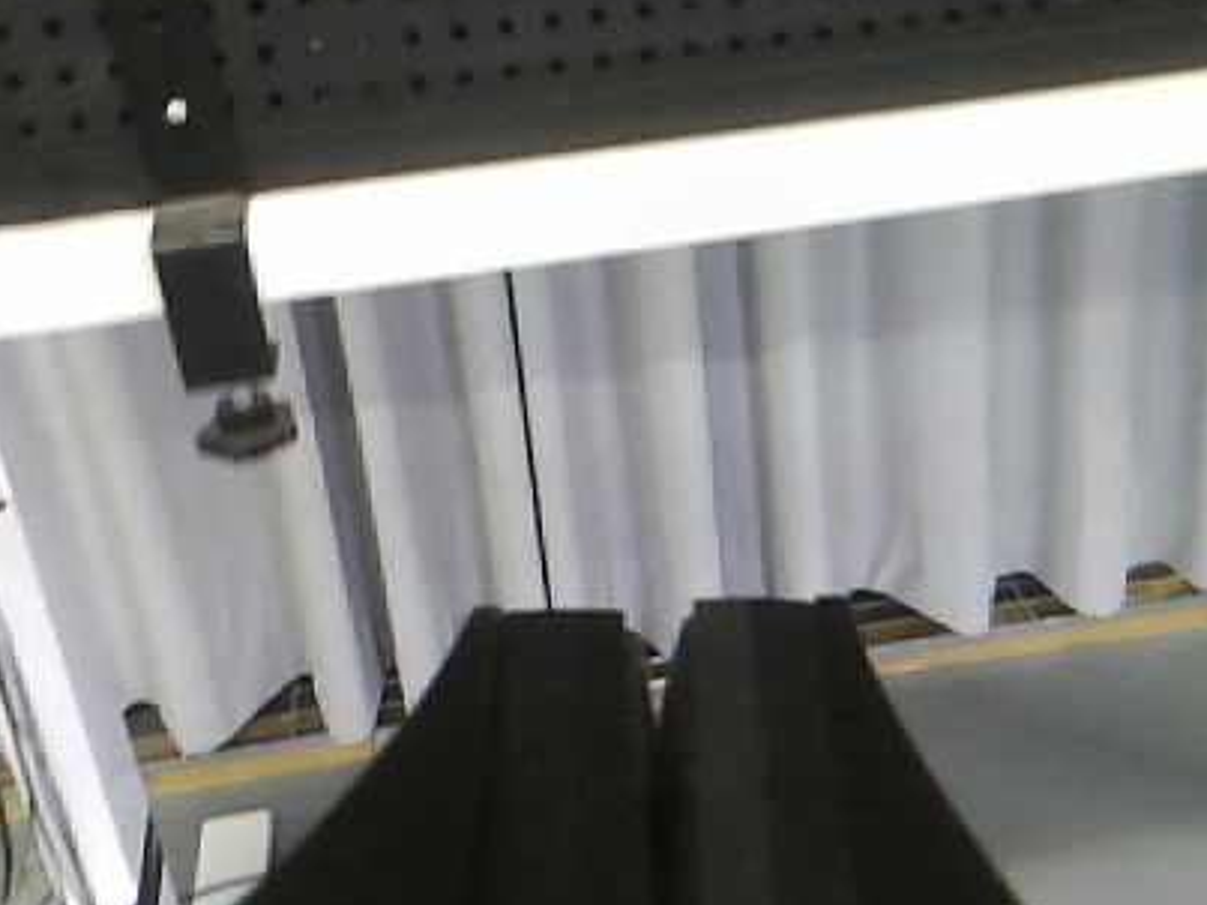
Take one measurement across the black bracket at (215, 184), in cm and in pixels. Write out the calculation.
Physical size ≈ 2.9 cm
Edges: (160, 197), (245, 178)
Size in pixels = √((245 - 160)² + (197 - 178)²) = 87 px
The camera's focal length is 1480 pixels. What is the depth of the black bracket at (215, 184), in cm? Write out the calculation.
Distance = focal length · physical size / size in pixels = 1480 · 2.9 / 87 = 49.3 cm
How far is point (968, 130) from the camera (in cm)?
54.3
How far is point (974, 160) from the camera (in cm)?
53.9
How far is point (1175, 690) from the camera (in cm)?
148.9
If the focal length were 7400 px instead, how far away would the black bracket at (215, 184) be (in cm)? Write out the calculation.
Distance = focal length · physical size / size in pixels = 7400 · 2.9 / 87 = 246.7 cm
